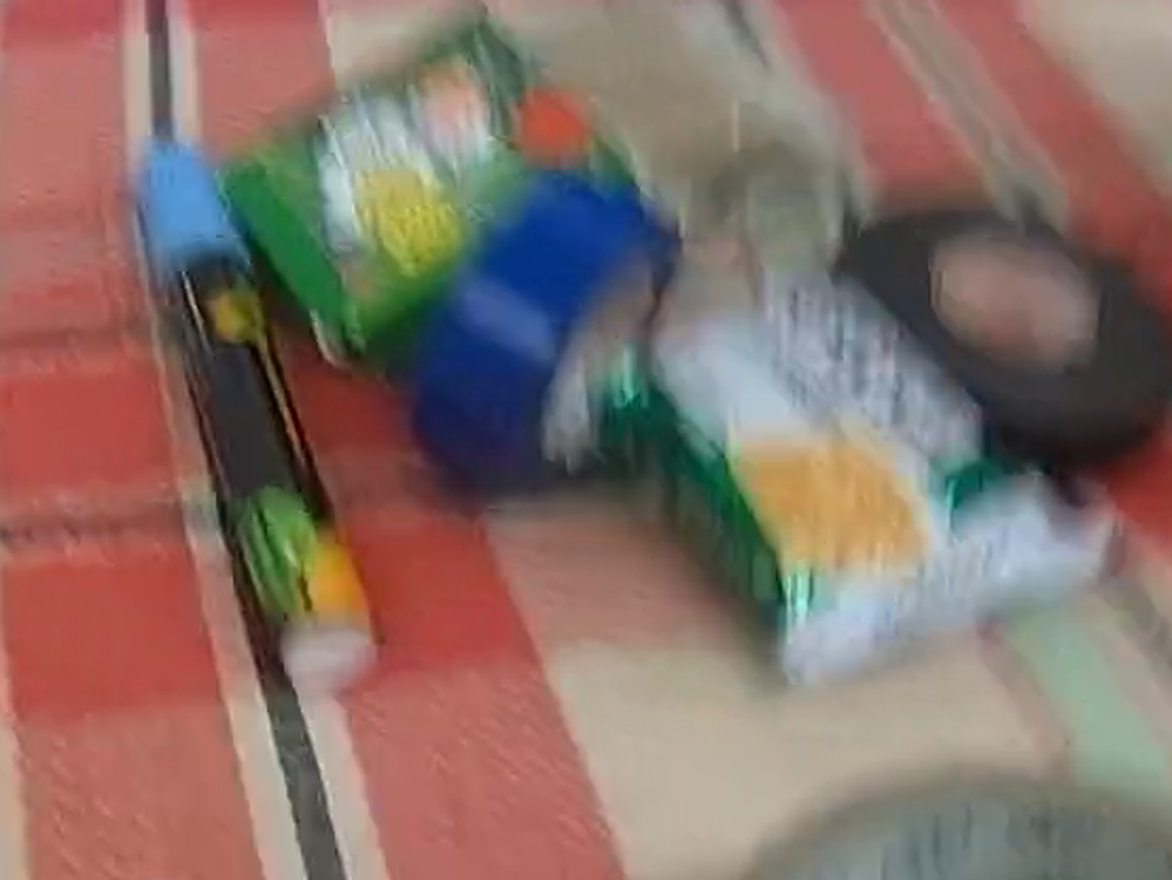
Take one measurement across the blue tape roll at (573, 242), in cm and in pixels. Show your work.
Actual span ≈ 5.4 cm
Edges: (450, 480), (605, 183)
Span in the image = √((605 - 450)² + (480 - 183)²) = 335 px
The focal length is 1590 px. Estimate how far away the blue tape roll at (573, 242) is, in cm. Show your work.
Distance from the camera = focal length × actual span / span in the image = 1590 × 5.4 / 335 = 25.6 cm
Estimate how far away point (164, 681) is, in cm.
23.2
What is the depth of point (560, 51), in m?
0.337
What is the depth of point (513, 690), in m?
0.238
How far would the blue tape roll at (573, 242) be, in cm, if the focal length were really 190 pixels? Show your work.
Distance from the camera = focal length × actual span / span in the image = 190 × 5.4 / 335 = 3.1 cm
